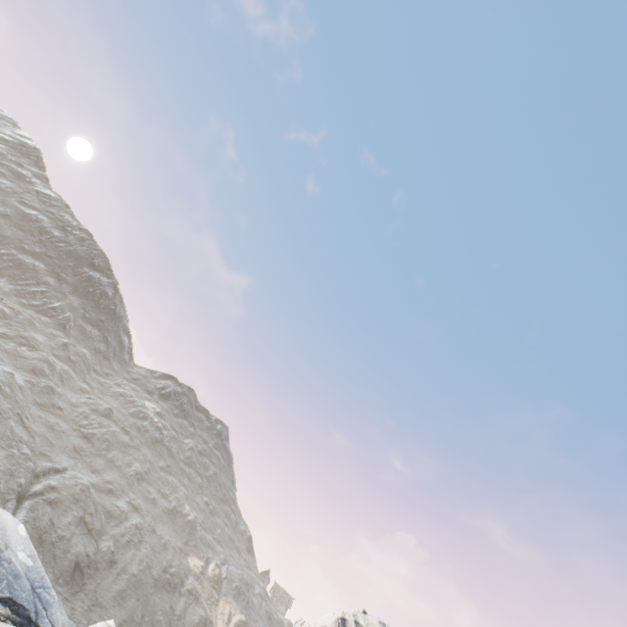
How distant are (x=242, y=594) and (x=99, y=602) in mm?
34607

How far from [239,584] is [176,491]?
1959 centimetres

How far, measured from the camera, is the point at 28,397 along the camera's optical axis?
126 feet

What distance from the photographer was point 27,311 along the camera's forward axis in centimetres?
5847

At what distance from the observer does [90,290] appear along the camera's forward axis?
259ft

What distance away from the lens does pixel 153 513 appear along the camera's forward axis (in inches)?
1802

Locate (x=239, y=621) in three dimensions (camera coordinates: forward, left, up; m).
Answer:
(44.25, 10.44, -43.49)

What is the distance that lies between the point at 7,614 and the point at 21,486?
22.5 m

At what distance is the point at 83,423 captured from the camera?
155 feet

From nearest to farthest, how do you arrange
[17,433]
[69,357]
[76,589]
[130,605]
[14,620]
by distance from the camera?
1. [14,620]
2. [76,589]
3. [130,605]
4. [17,433]
5. [69,357]

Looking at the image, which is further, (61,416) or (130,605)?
(61,416)

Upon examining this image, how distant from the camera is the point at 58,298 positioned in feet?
223

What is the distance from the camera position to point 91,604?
81.5 ft

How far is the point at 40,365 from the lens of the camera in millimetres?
46125

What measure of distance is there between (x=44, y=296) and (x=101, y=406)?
27.9 meters

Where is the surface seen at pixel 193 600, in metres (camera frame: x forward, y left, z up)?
(38.34, 14.68, -35.05)

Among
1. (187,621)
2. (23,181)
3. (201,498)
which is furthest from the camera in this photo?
(23,181)

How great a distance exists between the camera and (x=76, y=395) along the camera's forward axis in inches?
2074

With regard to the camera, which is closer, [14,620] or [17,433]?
[14,620]

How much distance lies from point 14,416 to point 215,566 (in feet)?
127

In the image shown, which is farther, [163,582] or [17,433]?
[163,582]

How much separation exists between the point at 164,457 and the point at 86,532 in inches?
1562

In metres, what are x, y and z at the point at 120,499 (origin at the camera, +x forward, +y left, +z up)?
(40.41, 24.94, -23.93)
